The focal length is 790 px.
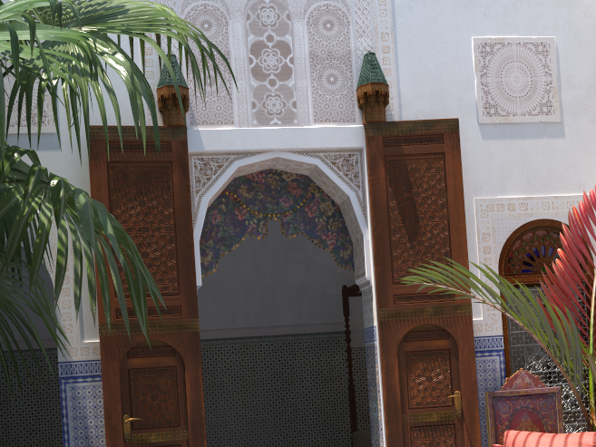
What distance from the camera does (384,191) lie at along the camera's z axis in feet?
16.2

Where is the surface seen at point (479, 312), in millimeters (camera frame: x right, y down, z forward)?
(1133, 556, 4988)

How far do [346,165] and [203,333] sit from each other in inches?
117

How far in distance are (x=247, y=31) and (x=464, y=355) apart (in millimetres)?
2362

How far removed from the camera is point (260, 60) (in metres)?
5.04

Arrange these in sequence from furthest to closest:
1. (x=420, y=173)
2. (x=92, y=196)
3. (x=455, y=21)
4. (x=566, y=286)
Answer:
(x=455, y=21) → (x=420, y=173) → (x=92, y=196) → (x=566, y=286)

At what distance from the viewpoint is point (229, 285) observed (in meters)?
7.52

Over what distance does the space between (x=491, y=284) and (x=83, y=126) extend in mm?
2654

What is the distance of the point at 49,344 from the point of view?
7.11 meters

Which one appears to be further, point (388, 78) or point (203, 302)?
point (203, 302)

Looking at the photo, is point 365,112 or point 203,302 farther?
point 203,302

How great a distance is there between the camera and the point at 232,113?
4.94m

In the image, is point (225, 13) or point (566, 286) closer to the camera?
point (566, 286)

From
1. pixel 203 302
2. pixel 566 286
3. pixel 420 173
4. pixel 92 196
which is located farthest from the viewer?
pixel 203 302

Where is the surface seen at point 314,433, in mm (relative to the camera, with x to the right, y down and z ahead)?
(161, 1993, 7382)

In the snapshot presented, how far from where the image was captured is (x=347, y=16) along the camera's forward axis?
5188 mm

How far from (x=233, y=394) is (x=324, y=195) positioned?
283cm

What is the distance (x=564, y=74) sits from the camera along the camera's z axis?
5390 millimetres

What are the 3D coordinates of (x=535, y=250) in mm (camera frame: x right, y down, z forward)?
(1509, 181, 5160)

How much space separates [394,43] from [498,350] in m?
2.02

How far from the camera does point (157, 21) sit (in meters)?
3.62

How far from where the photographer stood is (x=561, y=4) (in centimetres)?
548

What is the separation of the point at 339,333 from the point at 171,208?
3.35 metres
